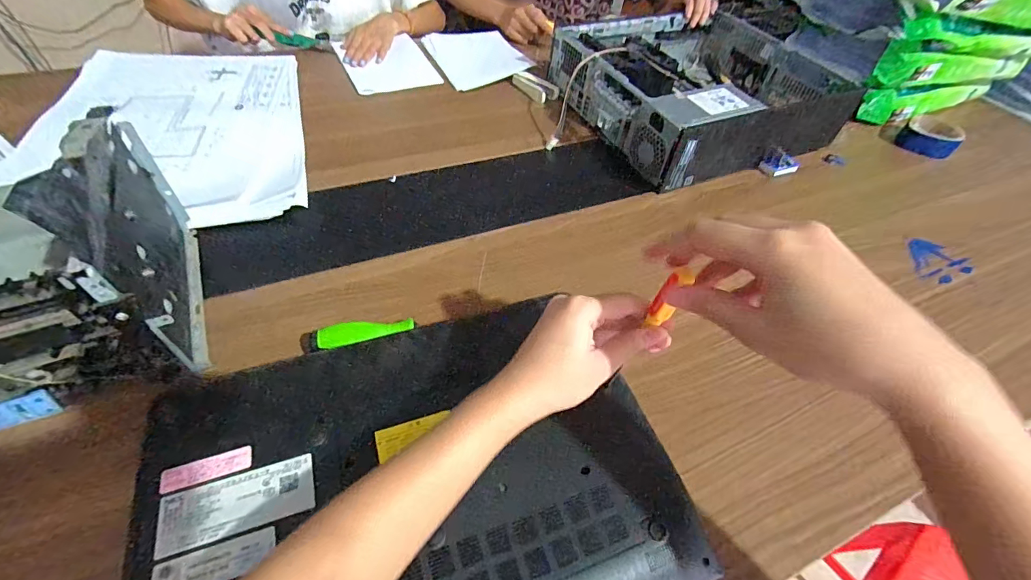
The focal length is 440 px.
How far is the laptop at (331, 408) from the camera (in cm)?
33.4
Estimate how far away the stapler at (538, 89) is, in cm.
77.9
